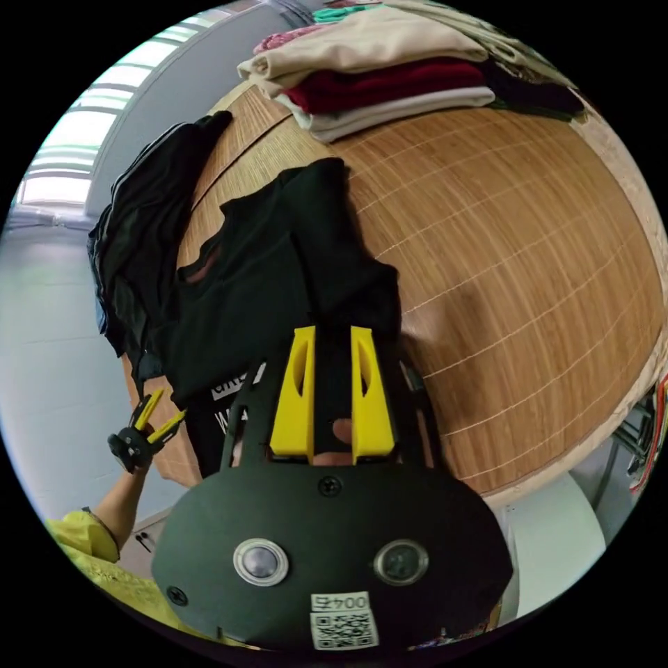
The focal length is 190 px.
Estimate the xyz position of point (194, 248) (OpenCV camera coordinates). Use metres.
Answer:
(-0.277, -0.177, 0.300)

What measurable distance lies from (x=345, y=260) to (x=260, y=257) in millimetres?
108

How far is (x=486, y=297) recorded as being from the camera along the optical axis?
13.2 cm

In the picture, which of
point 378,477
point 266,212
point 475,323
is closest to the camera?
point 378,477

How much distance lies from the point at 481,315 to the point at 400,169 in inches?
6.62

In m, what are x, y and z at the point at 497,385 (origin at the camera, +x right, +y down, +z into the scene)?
(0.142, 0.041, 0.130)

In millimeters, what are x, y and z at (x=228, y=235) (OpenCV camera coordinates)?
(-157, -152, 238)

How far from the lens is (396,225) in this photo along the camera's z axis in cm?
15.8

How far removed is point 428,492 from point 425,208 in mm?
205

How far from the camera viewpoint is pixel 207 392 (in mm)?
277

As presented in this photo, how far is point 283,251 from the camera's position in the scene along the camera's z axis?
0.189 m

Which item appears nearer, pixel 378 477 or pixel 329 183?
pixel 378 477

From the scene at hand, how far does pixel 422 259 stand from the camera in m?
0.152

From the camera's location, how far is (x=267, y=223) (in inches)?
7.81

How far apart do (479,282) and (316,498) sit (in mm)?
182

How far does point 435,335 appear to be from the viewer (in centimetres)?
15.2

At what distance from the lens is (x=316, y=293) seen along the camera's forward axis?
176mm

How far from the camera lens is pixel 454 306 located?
0.473ft

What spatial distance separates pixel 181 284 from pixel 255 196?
0.222 m

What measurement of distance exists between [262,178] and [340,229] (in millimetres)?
193

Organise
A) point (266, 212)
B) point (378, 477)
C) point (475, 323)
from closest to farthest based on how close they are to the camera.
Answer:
point (378, 477) → point (475, 323) → point (266, 212)

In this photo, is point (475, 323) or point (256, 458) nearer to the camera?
point (256, 458)

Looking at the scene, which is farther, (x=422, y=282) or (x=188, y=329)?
(x=188, y=329)
